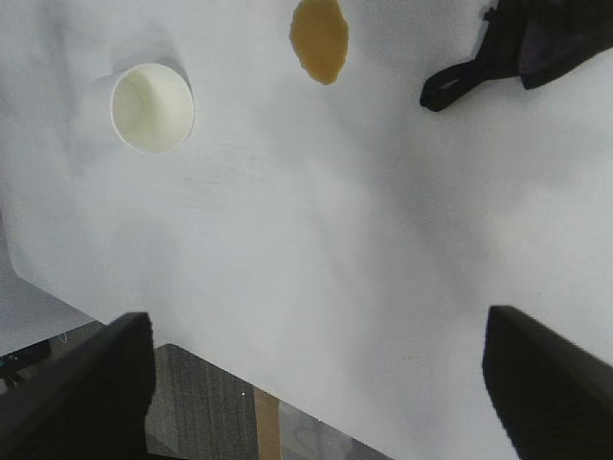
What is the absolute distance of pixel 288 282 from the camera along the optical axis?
380mm

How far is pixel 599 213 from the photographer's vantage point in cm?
24.3

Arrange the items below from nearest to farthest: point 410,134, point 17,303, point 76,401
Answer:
1. point 76,401
2. point 410,134
3. point 17,303

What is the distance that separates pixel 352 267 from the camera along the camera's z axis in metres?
0.34

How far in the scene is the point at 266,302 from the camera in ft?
1.31

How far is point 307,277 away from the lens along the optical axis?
367mm

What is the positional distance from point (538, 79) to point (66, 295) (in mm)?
597

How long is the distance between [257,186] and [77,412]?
302 mm

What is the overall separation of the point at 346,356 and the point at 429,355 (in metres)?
0.07

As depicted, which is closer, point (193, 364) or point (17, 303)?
point (17, 303)

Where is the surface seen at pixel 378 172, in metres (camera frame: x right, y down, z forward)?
(0.044, -0.030, 0.313)

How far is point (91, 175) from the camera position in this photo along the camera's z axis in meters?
0.53

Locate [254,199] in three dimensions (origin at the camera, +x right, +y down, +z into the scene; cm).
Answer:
(-4.4, -1.5, 38.6)

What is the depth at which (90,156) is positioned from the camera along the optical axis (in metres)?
0.52

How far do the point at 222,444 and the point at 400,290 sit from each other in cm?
163.8

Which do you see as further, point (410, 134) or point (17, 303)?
point (17, 303)

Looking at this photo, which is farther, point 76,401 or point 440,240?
point 440,240

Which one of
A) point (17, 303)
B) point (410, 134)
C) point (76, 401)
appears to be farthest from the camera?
point (17, 303)

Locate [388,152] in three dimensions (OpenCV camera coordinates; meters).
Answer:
(0.049, -0.041, 0.306)

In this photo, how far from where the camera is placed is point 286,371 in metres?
0.40

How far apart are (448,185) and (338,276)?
0.348 ft

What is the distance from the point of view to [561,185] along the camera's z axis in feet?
0.82

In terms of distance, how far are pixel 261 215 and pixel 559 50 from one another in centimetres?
23.4
